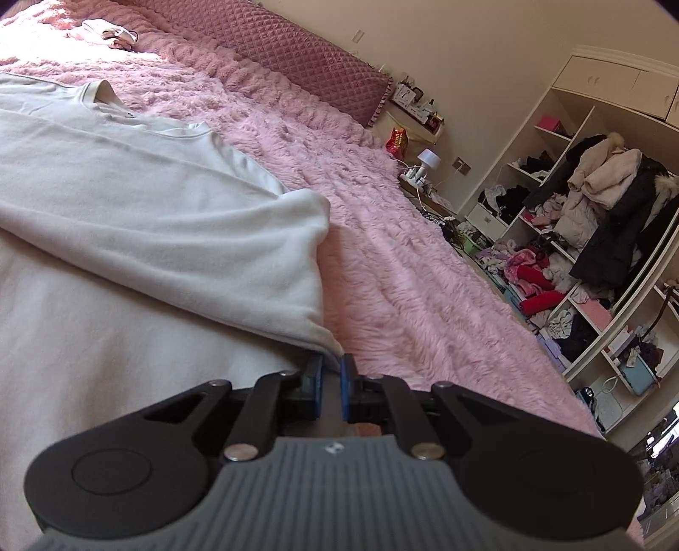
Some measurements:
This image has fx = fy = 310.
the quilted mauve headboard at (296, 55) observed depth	149.9 cm
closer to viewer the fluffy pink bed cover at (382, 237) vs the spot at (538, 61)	the fluffy pink bed cover at (382, 237)
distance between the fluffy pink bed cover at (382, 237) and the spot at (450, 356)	19.1 cm
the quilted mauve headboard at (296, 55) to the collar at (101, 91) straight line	164.5 cm
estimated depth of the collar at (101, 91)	26.7 cm
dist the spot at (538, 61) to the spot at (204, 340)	311.8 cm
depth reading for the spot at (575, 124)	202.8 cm
